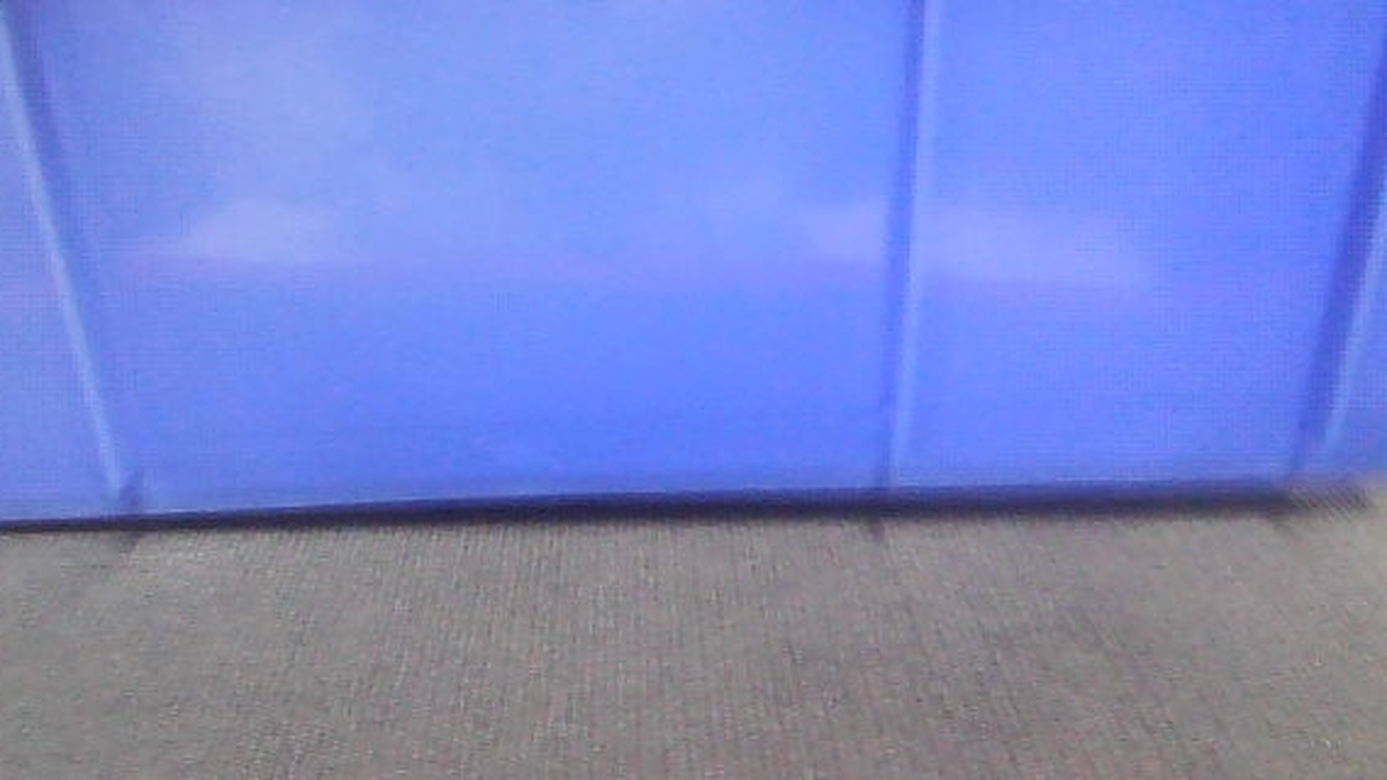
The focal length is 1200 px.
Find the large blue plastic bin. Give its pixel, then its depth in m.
(873, 118), 0.261 m
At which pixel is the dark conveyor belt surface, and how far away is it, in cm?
(1168, 693), 25.5 cm
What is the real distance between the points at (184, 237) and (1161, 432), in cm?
24.0
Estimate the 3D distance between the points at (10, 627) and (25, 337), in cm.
6.9
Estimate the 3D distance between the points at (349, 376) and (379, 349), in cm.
1.1
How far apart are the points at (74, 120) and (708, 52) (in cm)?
14.2
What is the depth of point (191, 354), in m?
0.291
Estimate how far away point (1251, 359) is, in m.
0.287
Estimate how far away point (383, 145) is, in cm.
26.3
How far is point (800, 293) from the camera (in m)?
0.279
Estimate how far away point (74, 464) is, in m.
0.307
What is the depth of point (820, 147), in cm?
26.4
